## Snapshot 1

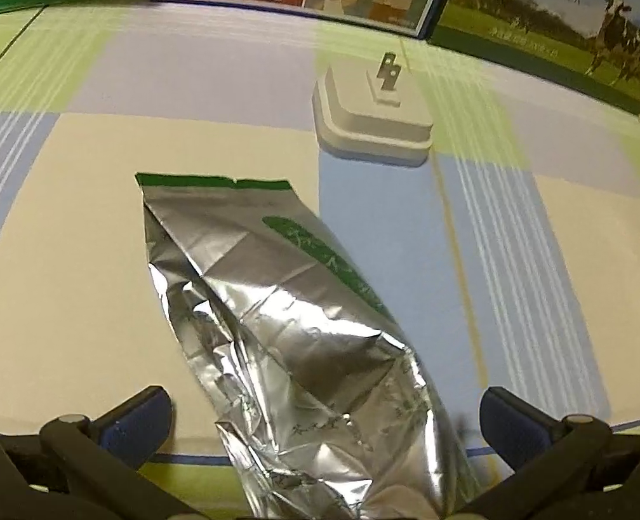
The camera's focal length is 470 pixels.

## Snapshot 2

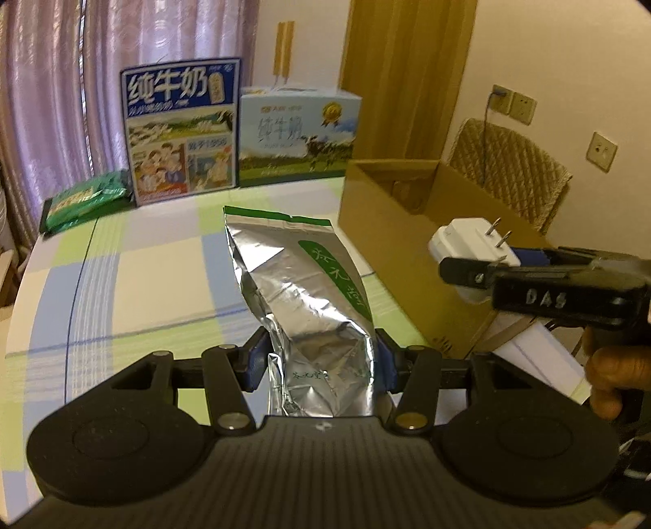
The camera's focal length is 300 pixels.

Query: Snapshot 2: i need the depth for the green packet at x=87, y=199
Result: The green packet at x=87, y=199 lies at roughly 44.8 cm from the camera.
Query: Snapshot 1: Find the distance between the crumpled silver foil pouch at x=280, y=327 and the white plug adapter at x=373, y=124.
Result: In the real scene, the crumpled silver foil pouch at x=280, y=327 and the white plug adapter at x=373, y=124 are separated by 14.2 cm, point to point.
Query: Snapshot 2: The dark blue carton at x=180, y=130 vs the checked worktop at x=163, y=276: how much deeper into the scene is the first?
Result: Relative to the checked worktop at x=163, y=276, the dark blue carton at x=180, y=130 is further back by 7.9 cm.
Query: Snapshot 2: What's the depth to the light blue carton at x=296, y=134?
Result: In camera coordinates, the light blue carton at x=296, y=134 has a depth of 60.0 cm.
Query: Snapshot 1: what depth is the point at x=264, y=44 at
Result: The distance between the camera and the point at x=264, y=44 comes out to 30.2 cm.
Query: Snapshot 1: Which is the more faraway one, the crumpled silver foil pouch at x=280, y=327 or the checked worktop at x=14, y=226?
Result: Comparing the crumpled silver foil pouch at x=280, y=327 with the checked worktop at x=14, y=226, the object at greater depth is the checked worktop.
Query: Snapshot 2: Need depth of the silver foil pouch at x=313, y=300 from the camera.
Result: The silver foil pouch at x=313, y=300 lies at roughly 13.5 cm from the camera.
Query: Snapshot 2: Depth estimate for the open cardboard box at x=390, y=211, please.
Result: The open cardboard box at x=390, y=211 lies at roughly 39.6 cm from the camera.
